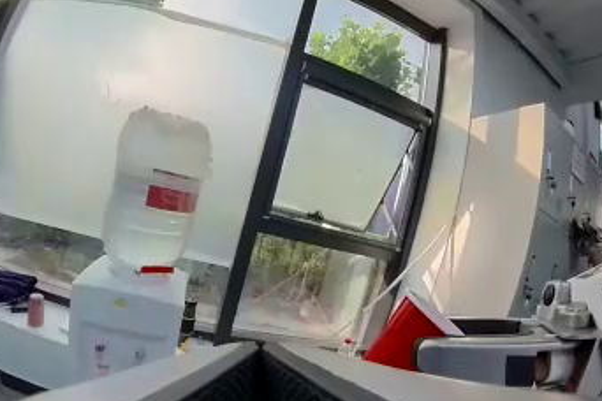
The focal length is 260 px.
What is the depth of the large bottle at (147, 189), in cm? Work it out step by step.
Physical size ≈ 21.9 cm
Opposite edges: (114, 183), (195, 198)
Size in the image = √((195 - 114)² + (198 - 183)²) = 82 px
Depth = focal length · physical size / size in the image = 260 · 21.9 / 82 = 69.4 cm
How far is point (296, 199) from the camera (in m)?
1.392
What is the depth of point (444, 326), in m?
0.153
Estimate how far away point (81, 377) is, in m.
0.594
